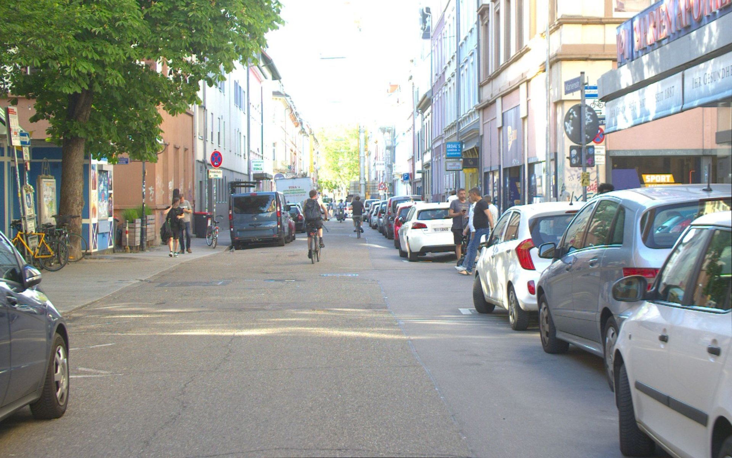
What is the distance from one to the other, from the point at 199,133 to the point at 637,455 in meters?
46.4

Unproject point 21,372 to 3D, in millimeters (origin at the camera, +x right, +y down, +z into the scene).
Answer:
(-2068, 886, 7891)

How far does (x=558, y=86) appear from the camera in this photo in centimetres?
3273

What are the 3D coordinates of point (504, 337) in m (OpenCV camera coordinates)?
(1.58, 1.26, 14.69)

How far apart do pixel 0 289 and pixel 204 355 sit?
540 centimetres

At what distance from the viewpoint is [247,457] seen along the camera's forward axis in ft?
25.1

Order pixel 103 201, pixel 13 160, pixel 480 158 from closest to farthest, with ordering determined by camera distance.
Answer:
pixel 13 160
pixel 103 201
pixel 480 158

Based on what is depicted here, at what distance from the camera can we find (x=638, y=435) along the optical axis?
7473mm

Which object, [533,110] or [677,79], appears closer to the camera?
[677,79]

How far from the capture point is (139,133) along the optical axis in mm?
32930

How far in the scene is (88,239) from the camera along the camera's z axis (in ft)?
106

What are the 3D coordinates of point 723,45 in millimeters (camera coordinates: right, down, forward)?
(3786, -1868, 13733)

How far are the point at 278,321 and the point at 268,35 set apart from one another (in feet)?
47.9

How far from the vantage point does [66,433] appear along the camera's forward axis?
28.6 feet

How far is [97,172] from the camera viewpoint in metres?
34.5

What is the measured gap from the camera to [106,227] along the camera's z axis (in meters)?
35.0

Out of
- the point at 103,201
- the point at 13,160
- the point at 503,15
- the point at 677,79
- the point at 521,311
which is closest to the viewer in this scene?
the point at 521,311

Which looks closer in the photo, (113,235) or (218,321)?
(218,321)

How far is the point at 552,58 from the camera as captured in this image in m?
36.1

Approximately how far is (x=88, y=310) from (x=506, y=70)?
30.3m

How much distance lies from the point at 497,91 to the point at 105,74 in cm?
2447

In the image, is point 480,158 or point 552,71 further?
point 480,158

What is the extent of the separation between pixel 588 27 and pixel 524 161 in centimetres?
954
